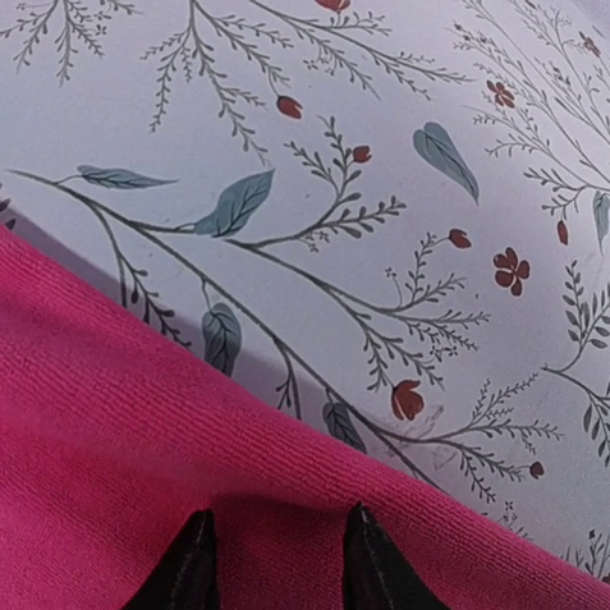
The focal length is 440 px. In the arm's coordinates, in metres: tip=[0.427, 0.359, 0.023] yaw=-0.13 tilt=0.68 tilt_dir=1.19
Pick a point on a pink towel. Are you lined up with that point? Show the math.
Pink towel: at (46, 440)
Where the gripper would land if lowered vertically: (276, 521)
Offset right in the picture ~ -0.056 m
Offset up in the picture ~ 0.020 m
Picture right, in the arm's axes = (cos(yaw), sin(yaw)) = (cos(-0.13), sin(-0.13)) = (0.992, -0.130)
Picture up, in the arm's axes = (-sin(yaw), cos(yaw)) = (0.130, 0.992)
Move = offset right * picture right + offset up * picture up = -0.056 * (0.992, -0.130) + 0.020 * (0.130, 0.992) = (-0.053, 0.027) m
New position = tip + move = (0.427, 0.359) + (-0.053, 0.027) = (0.374, 0.386) m
Length of the move = sqrt((-0.053)**2 + 0.027**2) = 0.059 m
Lined up (within 0.02 m)? 0.059 >= 0.02, so no
